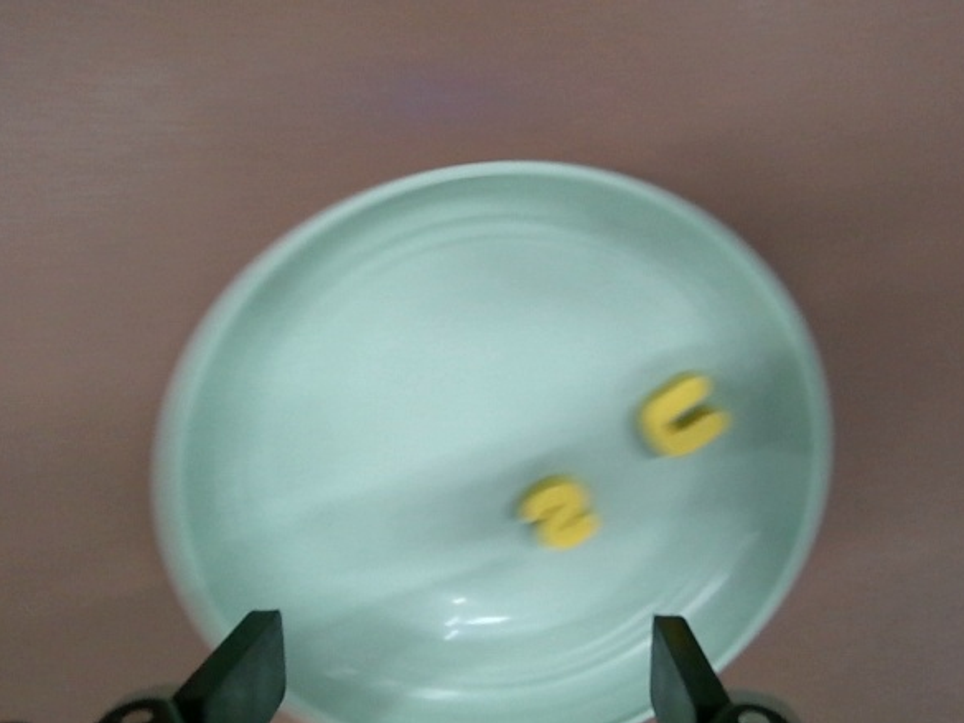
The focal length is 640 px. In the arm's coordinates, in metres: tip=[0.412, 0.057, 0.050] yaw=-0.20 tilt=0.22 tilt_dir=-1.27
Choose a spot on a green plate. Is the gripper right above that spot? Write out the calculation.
Green plate: at (313, 412)
Where the gripper would land: (462, 524)
Offset right in the image ≈ -0.044 m
Offset up in the image ≈ 0.043 m
Image right, in the arm's axes = (cos(yaw), sin(yaw)) = (cos(-0.20), sin(-0.20)) = (0.980, -0.199)
Image up, in the arm's axes = (-sin(yaw), cos(yaw)) = (0.199, 0.980)
Move = offset right × image right + offset up × image up = -0.044 × (0.980, -0.199) + 0.043 × (0.199, 0.980) = (-0.035, 0.051) m
New position = tip + move = (0.412, 0.057) + (-0.035, 0.051) = (0.377, 0.108) m
Length of the move = √((-0.035)² + 0.051²) = 0.062 m
Lined up (within 0.02 m)? 0.062 ≥ 0.02, so no
